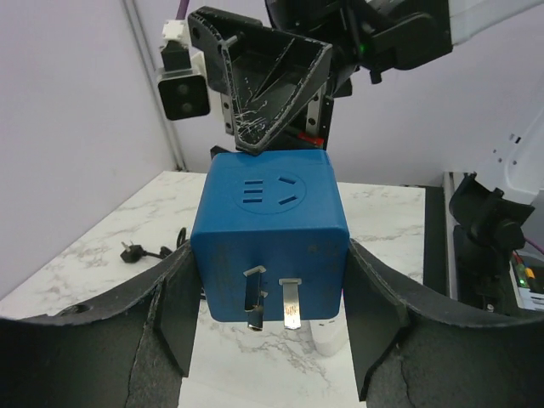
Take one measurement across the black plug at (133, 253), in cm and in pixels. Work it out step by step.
Real span ≈ 4.2 cm
Edge pixels: (123, 252), (145, 255)
Span in pixels = √((145 − 123)² + (255 − 252)²) = 22 px
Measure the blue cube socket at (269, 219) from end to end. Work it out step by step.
Real span ≈ 7.9 cm
Edge pixels: (267, 151), (272, 320)
Span in pixels = √((272 − 267)² + (320 − 151)²) = 169 px
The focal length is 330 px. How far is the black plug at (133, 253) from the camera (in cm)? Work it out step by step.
Depth = focal length × real span ÷ span in pixels = 330 × 4.2 ÷ 22 = 63.0 cm
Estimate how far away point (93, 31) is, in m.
0.716
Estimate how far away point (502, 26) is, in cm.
58.2
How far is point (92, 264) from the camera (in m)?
0.649
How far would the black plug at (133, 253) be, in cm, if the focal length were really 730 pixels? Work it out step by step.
Depth = focal length × real span ÷ span in pixels = 730 × 4.2 ÷ 22 = 139.4 cm
